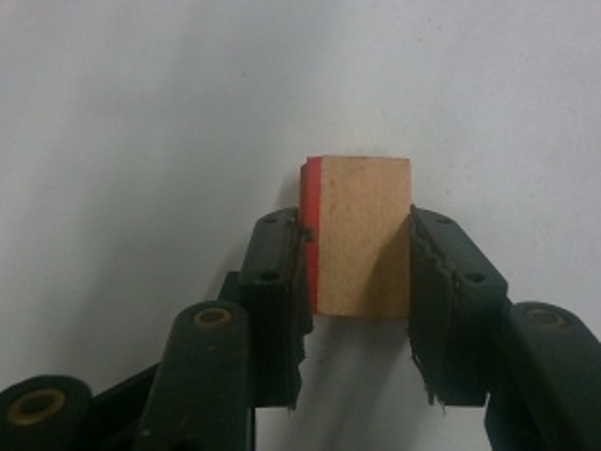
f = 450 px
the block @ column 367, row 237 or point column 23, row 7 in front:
The block @ column 367, row 237
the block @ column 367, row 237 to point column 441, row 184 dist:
0.04 m
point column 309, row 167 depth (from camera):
0.09 m
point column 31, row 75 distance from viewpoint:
0.12 m
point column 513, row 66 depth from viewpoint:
0.12 m
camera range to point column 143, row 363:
0.11 m
